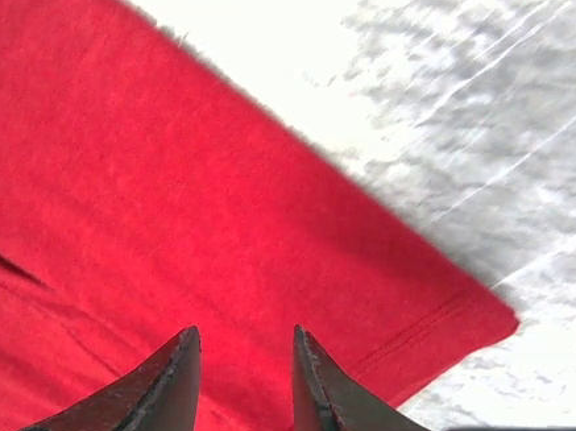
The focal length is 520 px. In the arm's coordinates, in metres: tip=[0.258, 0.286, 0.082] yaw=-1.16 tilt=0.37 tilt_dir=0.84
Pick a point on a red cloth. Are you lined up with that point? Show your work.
Red cloth: at (57, 194)
Going straight down, the gripper lands at: (277, 239)
Offset right in the image ≈ -0.089 m
Offset up in the image ≈ 0.015 m
Image right, in the arm's axes = (cos(yaw), sin(yaw)) = (cos(-1.16), sin(-1.16)) = (0.399, -0.917)
Image up, in the arm's axes = (-sin(yaw), cos(yaw)) = (0.917, 0.399)
Move = offset right × image right + offset up × image up = -0.089 × (0.399, -0.917) + 0.015 × (0.917, 0.399) = (-0.022, 0.088) m
Goal = tip + move = (0.258, 0.286) + (-0.022, 0.088) = (0.236, 0.374) m
Length of the move = √((-0.022)² + 0.088²) = 0.091 m
Lined up (within 0.02 m)? 0.091 ≥ 0.02, so no
